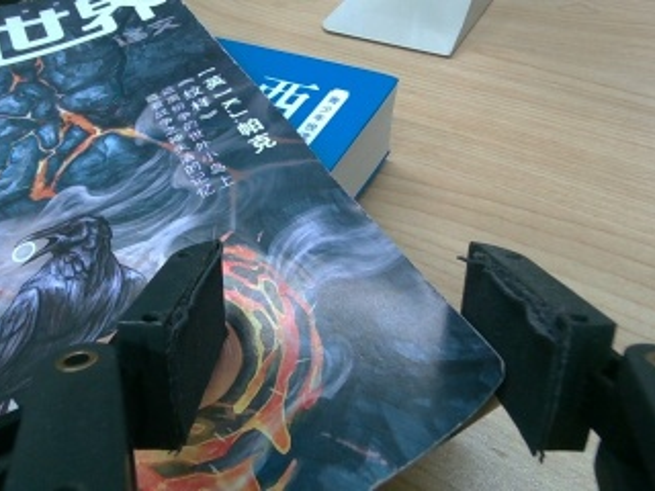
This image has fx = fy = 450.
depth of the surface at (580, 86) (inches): 9
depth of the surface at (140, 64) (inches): 7
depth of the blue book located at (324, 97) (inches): 6
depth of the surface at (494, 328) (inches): 3
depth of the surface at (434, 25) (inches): 10
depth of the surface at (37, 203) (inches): 5
